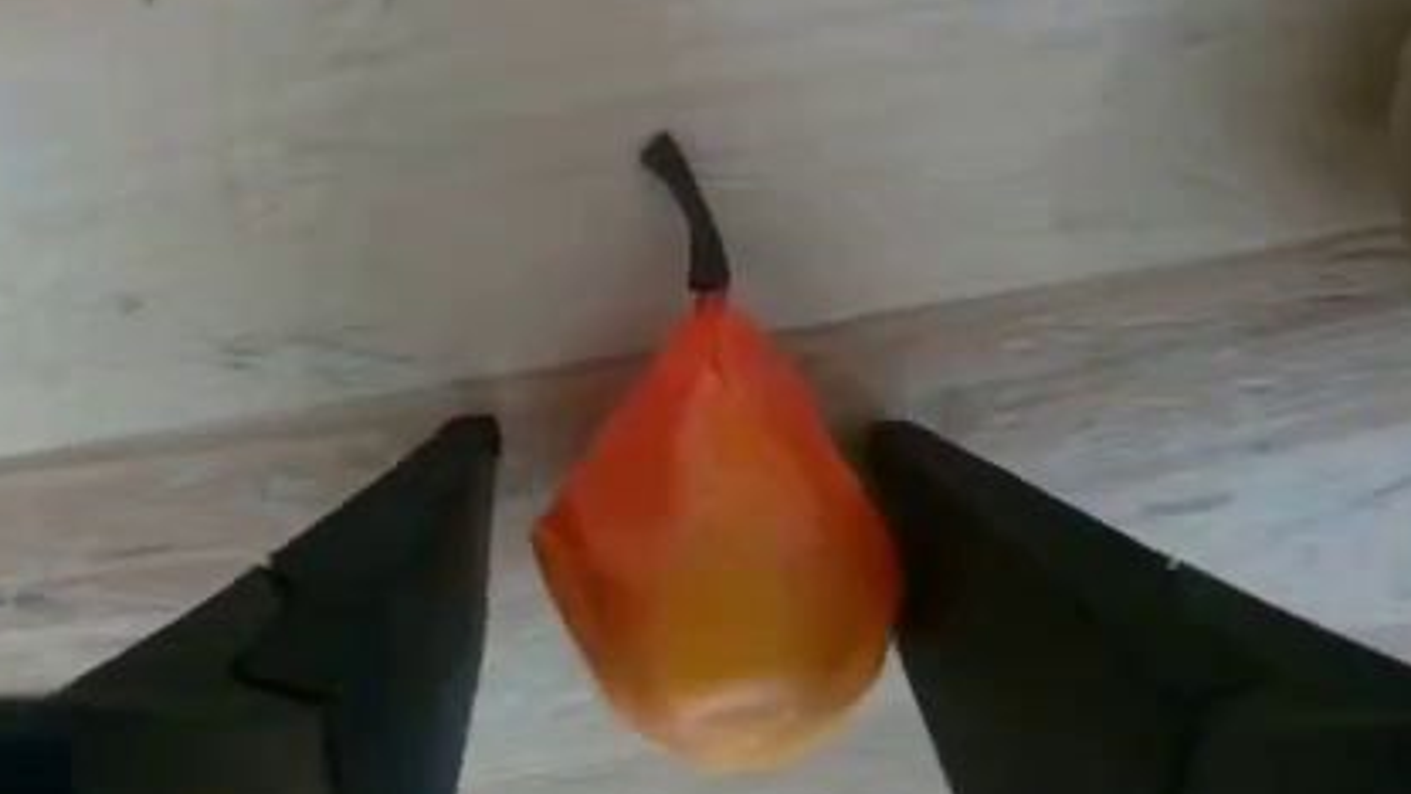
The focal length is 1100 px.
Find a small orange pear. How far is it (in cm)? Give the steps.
Position in the image: (717, 537)
Opposite edges: (534, 548), (813, 394)
Apparent span = sqrt((813 - 534)**2 + (548 - 394)**2) = 319 px
Physical span ~ 2.5 cm
Depth = focal length * physical span / apparent span = 1100 * 2.5 / 319 = 8.6 cm
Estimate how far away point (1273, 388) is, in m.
0.104
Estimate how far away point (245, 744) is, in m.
0.049
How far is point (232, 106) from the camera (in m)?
0.090
